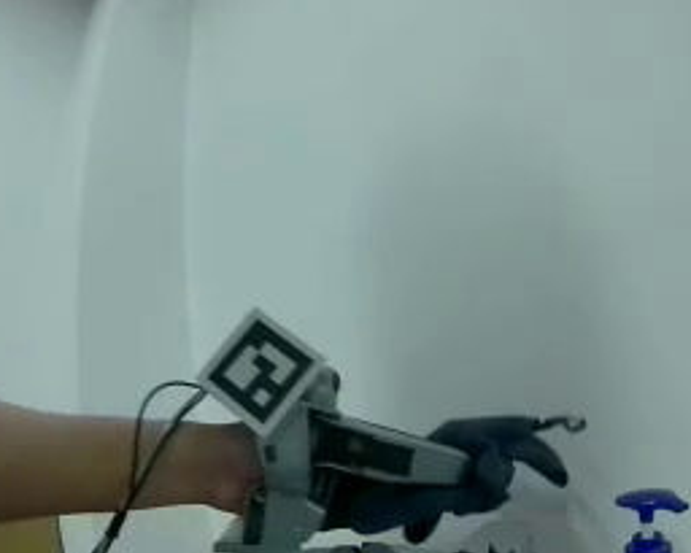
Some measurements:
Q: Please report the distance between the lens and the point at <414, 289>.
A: Somewhere near 419 millimeters.
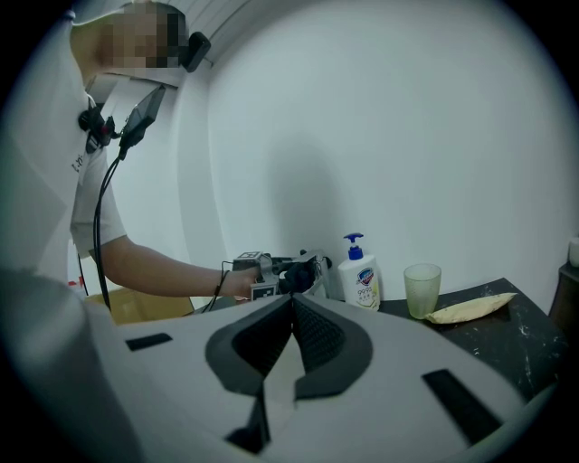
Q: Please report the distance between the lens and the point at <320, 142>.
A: Somewhere near 373 millimeters.
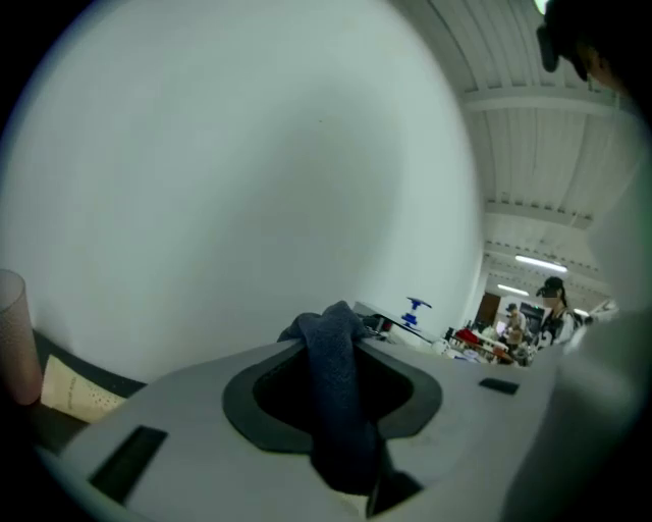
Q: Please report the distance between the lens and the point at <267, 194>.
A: Somewhere near 149 millimeters.
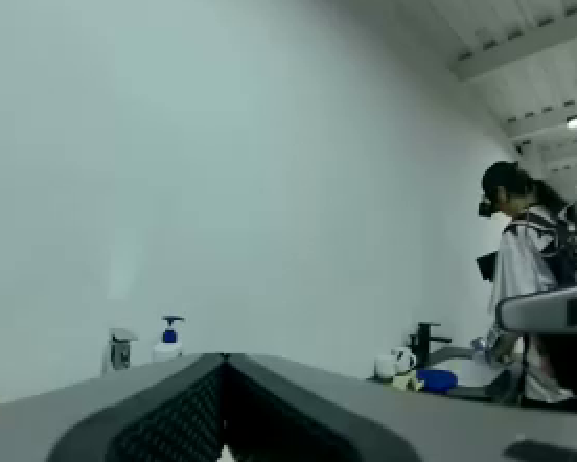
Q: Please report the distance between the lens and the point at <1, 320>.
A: Somewhere near 465 millimeters.
